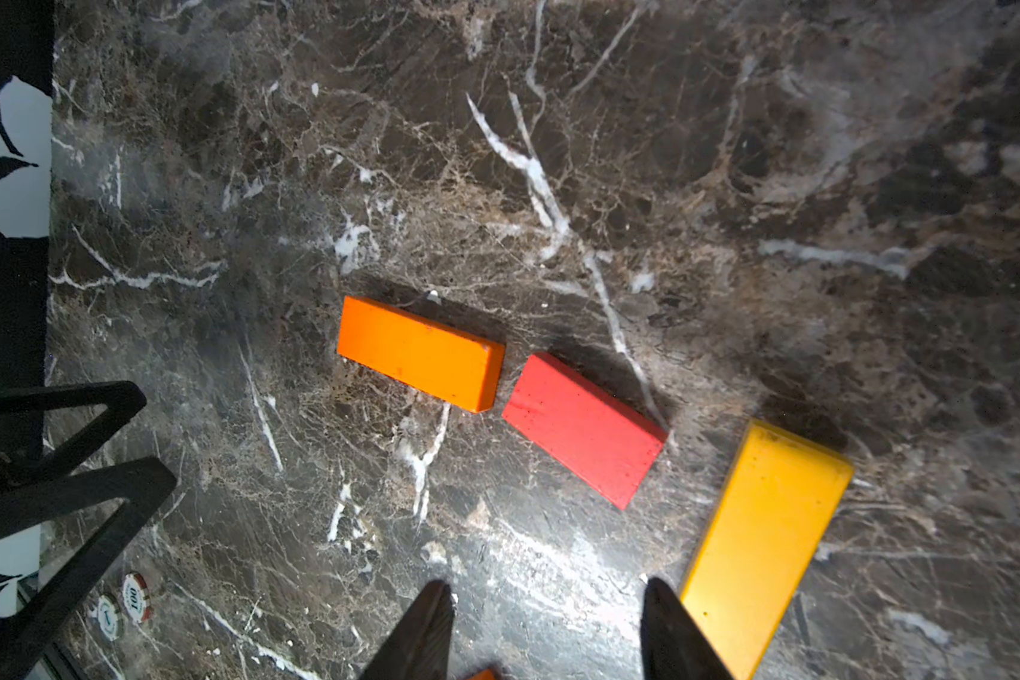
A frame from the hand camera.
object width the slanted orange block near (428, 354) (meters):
0.030
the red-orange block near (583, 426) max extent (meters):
0.059
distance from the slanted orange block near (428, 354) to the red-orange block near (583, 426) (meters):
0.078
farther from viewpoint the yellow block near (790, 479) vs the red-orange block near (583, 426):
red-orange block
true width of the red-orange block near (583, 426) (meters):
0.031
